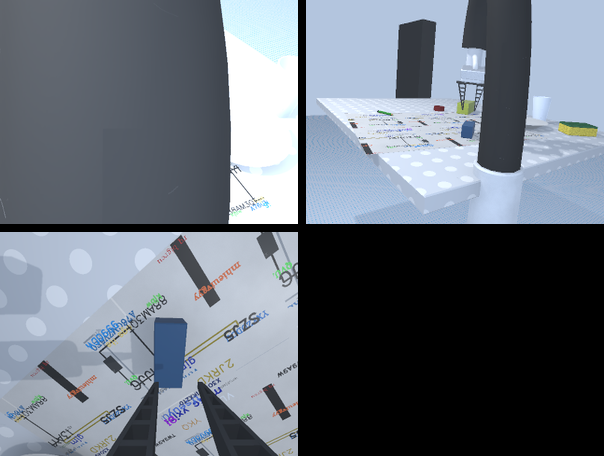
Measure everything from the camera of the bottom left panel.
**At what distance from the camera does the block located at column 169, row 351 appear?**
I'd say 13.7 cm.

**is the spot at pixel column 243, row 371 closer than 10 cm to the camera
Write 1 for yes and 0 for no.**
0

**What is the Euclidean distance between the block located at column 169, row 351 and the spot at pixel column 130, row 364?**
Approximately 6.8 cm.

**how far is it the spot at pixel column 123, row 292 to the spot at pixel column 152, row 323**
Close to 4.6 cm.

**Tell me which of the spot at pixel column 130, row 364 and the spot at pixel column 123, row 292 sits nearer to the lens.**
That would be the spot at pixel column 123, row 292.

